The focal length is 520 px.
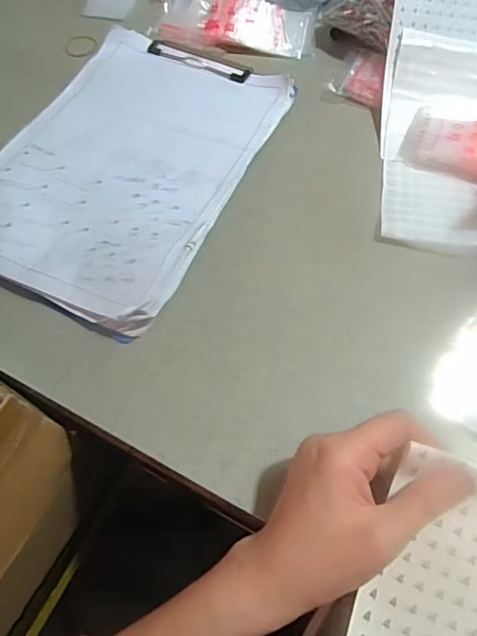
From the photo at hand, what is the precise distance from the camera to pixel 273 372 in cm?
38.3

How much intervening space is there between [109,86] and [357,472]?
1.412 feet

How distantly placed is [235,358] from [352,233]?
5.79 inches

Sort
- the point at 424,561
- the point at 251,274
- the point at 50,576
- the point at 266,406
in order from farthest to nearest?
1. the point at 50,576
2. the point at 251,274
3. the point at 266,406
4. the point at 424,561

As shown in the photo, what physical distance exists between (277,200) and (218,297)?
0.350 feet

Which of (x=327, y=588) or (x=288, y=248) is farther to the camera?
(x=288, y=248)

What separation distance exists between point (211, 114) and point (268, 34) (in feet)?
0.426

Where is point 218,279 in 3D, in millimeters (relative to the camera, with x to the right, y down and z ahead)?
(-15, -32, 421)

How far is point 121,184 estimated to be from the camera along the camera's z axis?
0.452m

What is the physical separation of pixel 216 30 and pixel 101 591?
0.626m

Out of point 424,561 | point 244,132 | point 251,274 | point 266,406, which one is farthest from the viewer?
point 244,132

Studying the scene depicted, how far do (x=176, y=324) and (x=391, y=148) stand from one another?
0.848 feet

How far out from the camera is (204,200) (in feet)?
1.424

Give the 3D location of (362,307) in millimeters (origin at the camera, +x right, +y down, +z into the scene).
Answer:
(97, -9, 401)

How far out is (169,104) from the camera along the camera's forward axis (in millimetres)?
493

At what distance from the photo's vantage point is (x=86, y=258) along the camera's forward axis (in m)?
0.414

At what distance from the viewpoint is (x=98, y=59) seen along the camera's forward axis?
1.719ft

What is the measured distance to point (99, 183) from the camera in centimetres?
45.5

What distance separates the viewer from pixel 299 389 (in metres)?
0.377

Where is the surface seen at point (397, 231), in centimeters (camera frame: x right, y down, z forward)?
(13.4, -7.3, 42.5)

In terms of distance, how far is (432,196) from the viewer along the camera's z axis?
44.5 centimetres

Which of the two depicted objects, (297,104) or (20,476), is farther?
(297,104)

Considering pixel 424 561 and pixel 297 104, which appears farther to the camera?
pixel 297 104
